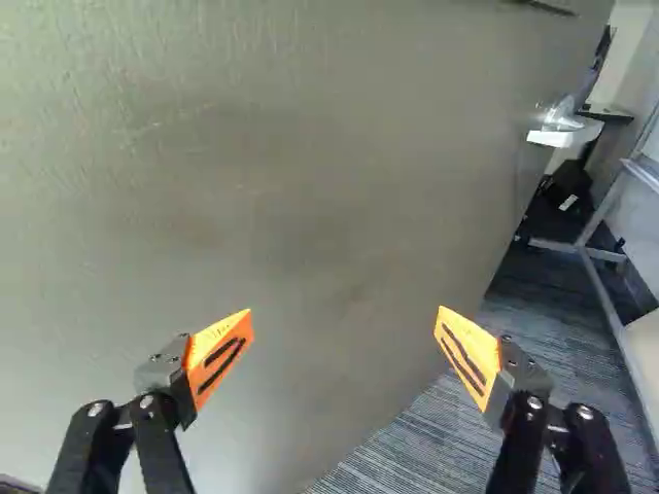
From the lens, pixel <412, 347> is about 63.7 cm away.
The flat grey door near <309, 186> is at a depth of 22.8 cm.
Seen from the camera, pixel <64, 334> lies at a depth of 17.4 cm.
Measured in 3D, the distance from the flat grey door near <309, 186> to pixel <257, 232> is 6.3 cm.
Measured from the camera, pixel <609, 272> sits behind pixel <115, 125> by 135.5 cm.
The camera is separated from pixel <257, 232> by 22.1 cm.
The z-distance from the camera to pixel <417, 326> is 58.1 cm.
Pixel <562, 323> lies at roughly 122.6 cm from the camera.
